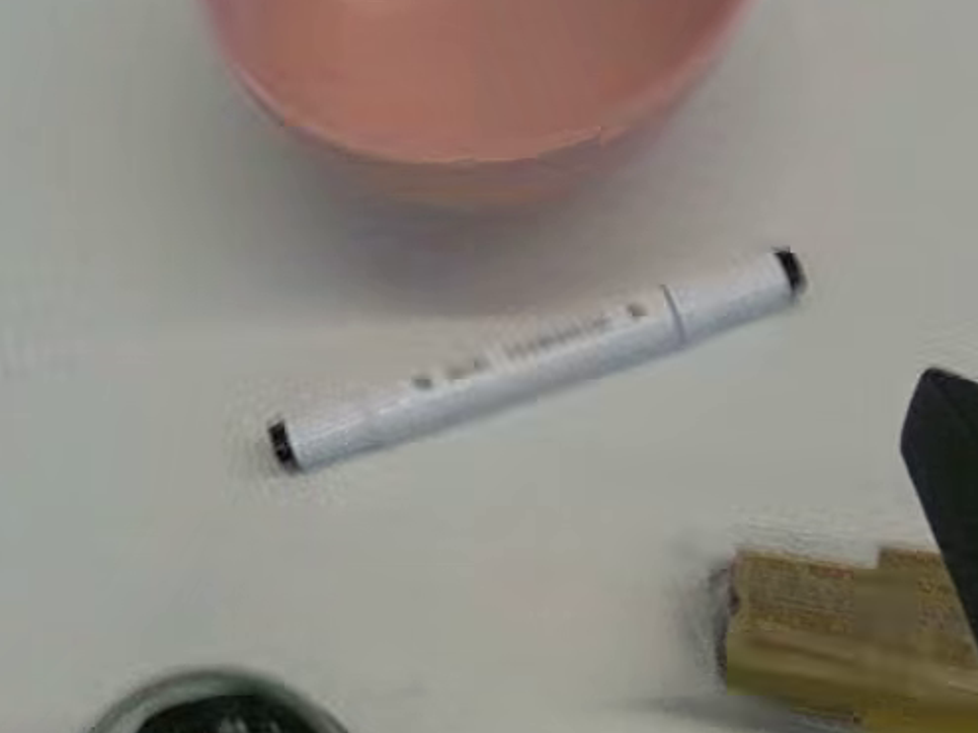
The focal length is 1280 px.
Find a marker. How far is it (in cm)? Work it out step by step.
Location: (668, 317)
Opposite edges: (275, 456), (802, 270)
Size in pixels = sqrt((802 - 275)^2 + (456 - 270)^2) = 559 px
True size: about 16.0 cm
Distance = focal length * true size / size in pixels = 1280 * 16.0 / 559 = 36.6 cm
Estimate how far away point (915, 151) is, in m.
0.374
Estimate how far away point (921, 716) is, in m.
0.299
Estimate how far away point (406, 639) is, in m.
0.352
